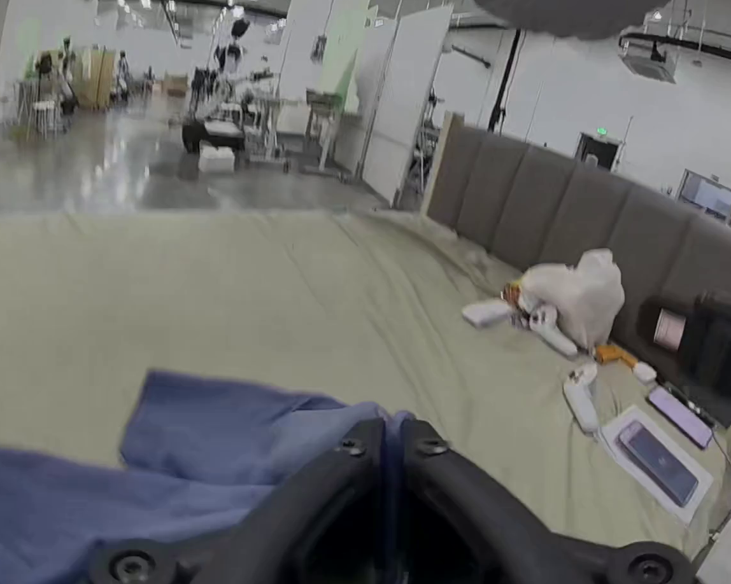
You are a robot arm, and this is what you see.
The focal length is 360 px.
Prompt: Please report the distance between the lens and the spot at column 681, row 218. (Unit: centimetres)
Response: Close to 53.9 centimetres.

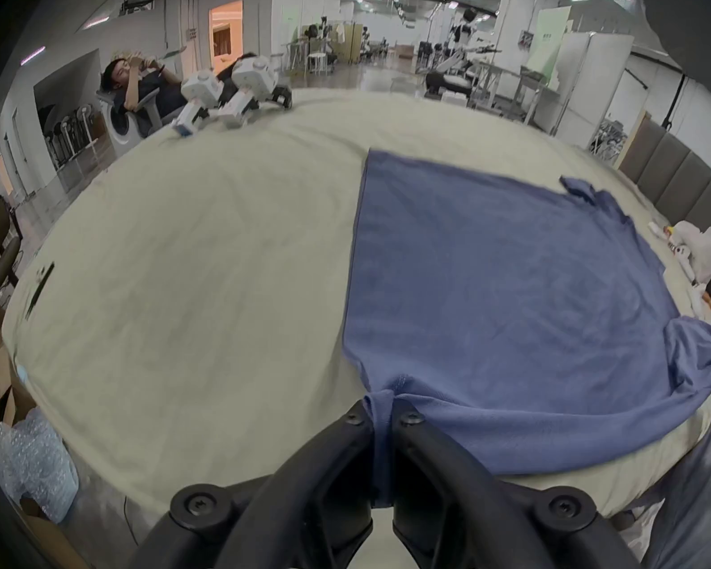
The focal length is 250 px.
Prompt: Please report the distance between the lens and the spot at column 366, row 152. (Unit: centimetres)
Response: Close to 40.4 centimetres.

